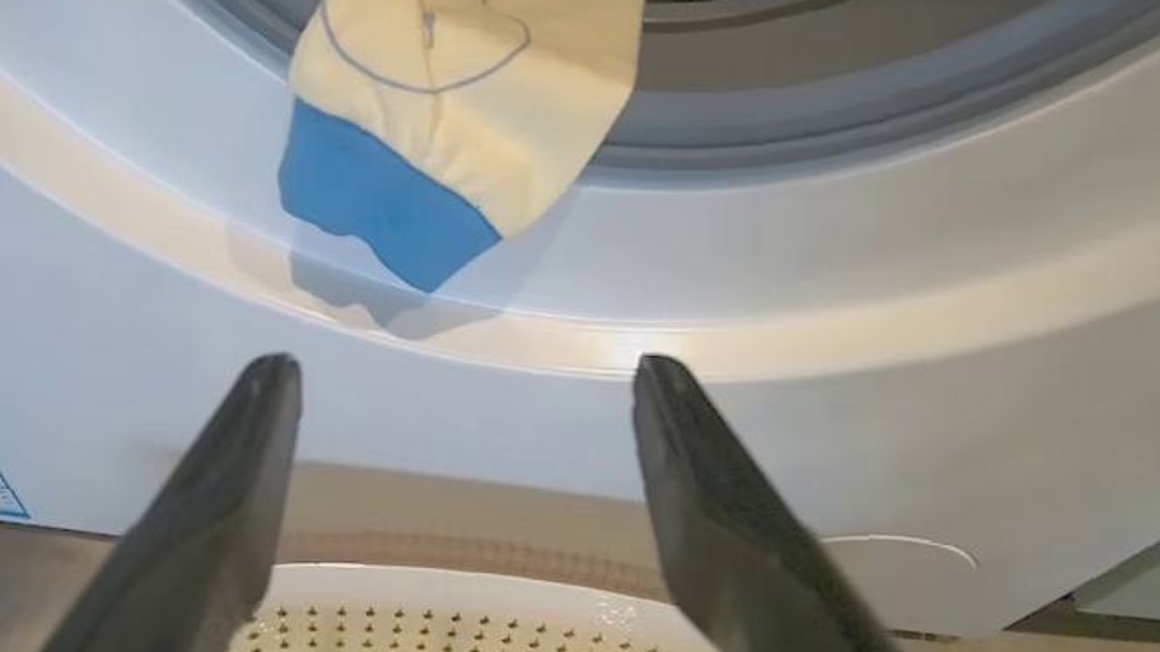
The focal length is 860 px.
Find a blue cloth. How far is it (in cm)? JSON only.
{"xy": [356, 188], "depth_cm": 24.0}
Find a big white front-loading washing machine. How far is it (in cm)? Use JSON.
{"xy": [1080, 176], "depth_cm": 24.2}
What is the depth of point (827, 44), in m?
0.24
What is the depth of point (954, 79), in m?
0.22
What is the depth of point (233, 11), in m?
0.23
